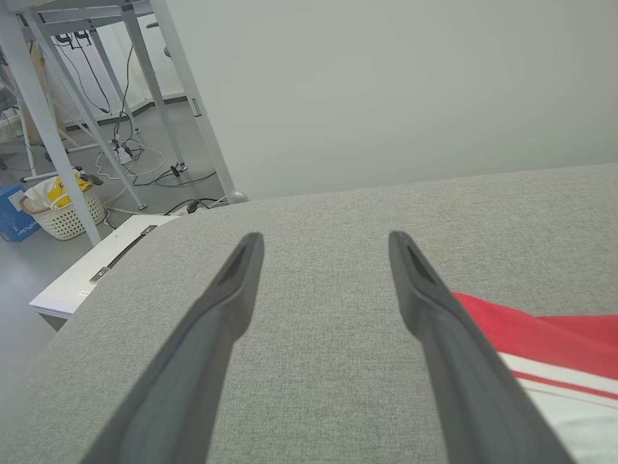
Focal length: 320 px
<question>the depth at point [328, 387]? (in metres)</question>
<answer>That's 0.208m.</answer>
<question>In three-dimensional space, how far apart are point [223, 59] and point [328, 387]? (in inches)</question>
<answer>Roughly 22.0in.</answer>
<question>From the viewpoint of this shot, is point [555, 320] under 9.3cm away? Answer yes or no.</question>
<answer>No.</answer>
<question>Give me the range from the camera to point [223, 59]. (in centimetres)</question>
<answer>Point [223, 59] sits about 54.8cm away.</answer>
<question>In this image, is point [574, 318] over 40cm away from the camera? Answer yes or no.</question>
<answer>No.</answer>
